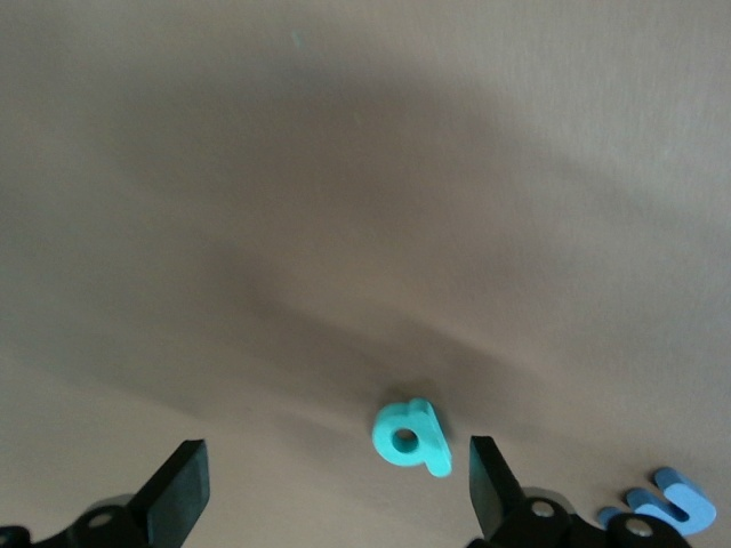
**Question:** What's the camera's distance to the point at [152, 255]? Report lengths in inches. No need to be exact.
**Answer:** Close to 6 inches.

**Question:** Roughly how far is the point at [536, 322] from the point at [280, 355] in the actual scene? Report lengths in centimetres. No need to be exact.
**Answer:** Around 9 centimetres, point to point.

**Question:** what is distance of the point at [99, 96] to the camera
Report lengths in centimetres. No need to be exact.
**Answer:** 14 centimetres from the camera.

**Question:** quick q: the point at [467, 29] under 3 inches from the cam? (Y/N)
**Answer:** N

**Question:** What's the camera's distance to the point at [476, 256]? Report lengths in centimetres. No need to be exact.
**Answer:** I'd estimate 14 centimetres.

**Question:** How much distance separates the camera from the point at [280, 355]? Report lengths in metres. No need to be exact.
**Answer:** The depth is 0.16 metres.

